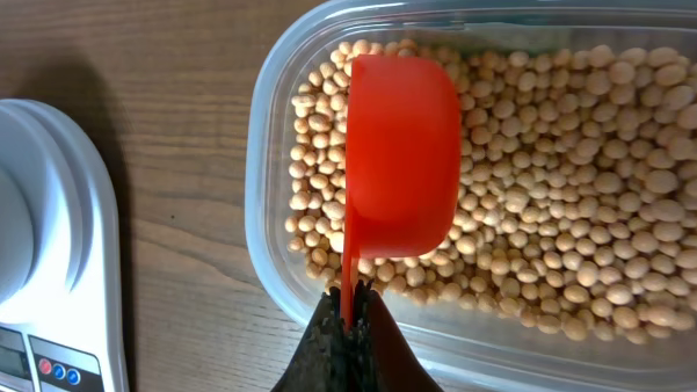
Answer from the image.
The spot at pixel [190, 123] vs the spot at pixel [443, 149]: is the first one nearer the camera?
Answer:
No
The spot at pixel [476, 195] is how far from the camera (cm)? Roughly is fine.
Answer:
14
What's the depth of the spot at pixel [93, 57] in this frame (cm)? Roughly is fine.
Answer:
24
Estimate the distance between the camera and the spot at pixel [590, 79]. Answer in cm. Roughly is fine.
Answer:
12
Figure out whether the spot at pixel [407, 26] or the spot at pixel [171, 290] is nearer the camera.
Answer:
spot at pixel [407, 26]
